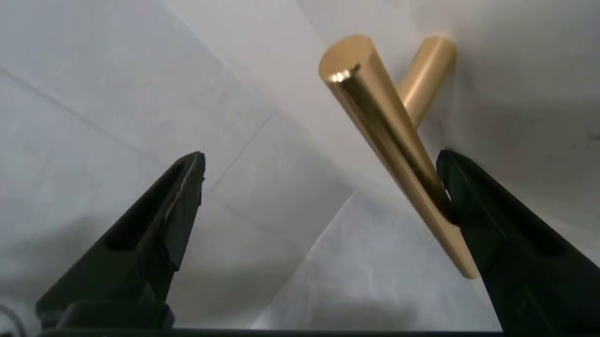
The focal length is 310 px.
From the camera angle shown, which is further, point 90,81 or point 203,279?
point 203,279

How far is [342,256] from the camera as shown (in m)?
0.842

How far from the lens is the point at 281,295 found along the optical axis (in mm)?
903

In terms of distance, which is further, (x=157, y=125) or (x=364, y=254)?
(x=364, y=254)

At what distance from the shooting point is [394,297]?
711 millimetres

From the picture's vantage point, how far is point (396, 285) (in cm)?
71.9

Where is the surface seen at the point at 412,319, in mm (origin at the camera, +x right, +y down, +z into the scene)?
(244, 330, 666)

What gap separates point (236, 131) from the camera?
57.6cm

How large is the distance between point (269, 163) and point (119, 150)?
0.900 feet

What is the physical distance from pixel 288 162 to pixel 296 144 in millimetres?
43

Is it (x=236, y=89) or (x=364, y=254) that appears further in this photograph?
(x=364, y=254)

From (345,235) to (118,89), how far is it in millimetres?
648

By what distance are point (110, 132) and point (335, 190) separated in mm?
508

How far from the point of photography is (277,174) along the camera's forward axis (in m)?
0.669

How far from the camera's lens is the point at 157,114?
0.494 meters

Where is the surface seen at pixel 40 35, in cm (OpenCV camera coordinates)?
(-32.7, -16.8, 38.4)

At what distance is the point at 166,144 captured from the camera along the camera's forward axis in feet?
1.714

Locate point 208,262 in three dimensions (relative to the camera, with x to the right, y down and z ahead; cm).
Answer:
(-20.4, 21.1, 68.2)

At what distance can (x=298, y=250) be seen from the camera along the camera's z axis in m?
0.816

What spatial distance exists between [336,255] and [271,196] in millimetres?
296

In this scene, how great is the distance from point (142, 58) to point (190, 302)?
1.797 ft
